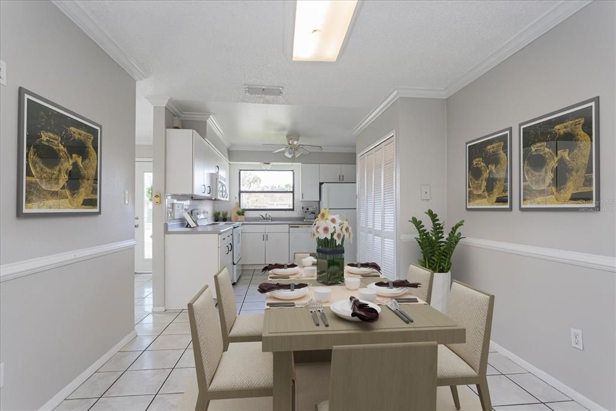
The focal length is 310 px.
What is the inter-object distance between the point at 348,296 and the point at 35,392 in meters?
1.82

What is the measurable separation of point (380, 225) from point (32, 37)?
3.57m

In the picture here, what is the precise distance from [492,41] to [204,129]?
3553 mm

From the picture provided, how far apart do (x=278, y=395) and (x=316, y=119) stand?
405cm

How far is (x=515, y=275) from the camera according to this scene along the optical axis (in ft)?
7.98

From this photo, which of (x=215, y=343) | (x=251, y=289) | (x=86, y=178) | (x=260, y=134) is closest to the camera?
(x=215, y=343)

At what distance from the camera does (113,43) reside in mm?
2398

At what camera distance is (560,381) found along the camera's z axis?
204cm

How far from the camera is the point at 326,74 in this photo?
9.66 ft

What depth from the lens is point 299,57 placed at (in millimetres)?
2559

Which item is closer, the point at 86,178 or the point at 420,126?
the point at 86,178

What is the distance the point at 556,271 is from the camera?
2.07 m

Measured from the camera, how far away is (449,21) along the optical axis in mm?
2115

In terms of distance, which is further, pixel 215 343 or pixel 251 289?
pixel 251 289

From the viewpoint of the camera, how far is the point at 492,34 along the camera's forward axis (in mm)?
2279

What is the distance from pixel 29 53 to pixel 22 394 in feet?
5.98

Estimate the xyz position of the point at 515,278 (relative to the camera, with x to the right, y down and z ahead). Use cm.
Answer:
(161, 56, 243)

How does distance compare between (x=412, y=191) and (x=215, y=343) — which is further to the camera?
(x=412, y=191)

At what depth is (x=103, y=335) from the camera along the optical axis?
2424 millimetres

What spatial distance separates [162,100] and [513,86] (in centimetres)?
352

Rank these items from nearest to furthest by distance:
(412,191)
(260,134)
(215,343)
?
1. (215,343)
2. (412,191)
3. (260,134)

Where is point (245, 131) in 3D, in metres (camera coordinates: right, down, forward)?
(-1.09, -1.28, 5.42)

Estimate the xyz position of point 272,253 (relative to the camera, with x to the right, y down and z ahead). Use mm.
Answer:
(-721, 963, 6297)
